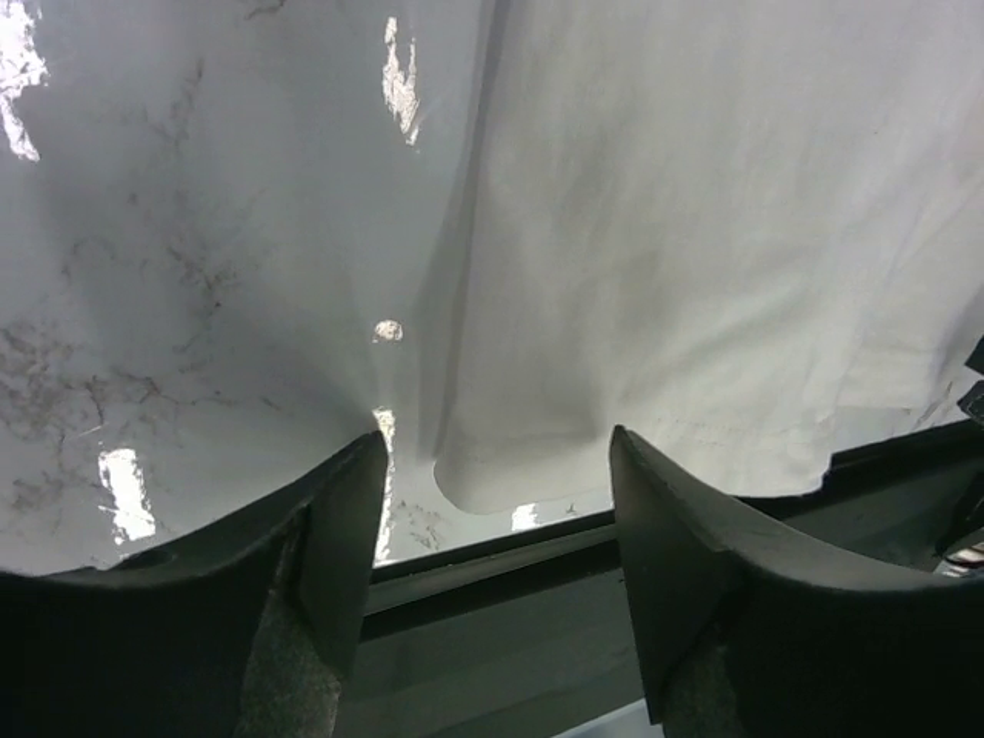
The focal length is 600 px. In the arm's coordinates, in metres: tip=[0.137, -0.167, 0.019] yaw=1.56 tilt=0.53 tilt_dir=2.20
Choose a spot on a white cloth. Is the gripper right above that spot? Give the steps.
White cloth: at (729, 216)
Going straight down, the gripper lands at: (472, 416)
Error right in the image ~ 0.074 m
Error up in the image ~ 0.045 m
Image right, in the arm's axes = (cos(yaw), sin(yaw)) = (cos(1.56), sin(1.56)) = (0.011, 1.000)
Image up, in the arm's axes = (-sin(yaw), cos(yaw)) = (-1.000, 0.011)
Move = error right * image right + error up * image up = 0.074 * (0.011, 1.000) + 0.045 * (-1.000, 0.011) = (-0.044, 0.074) m
Goal = tip + move = (0.137, -0.167) + (-0.044, 0.074) = (0.093, -0.093) m
Length of the move = sqrt((-0.044)**2 + 0.074**2) = 0.086 m
Lined up (within 0.02 m)? 0.086 >= 0.02, so no
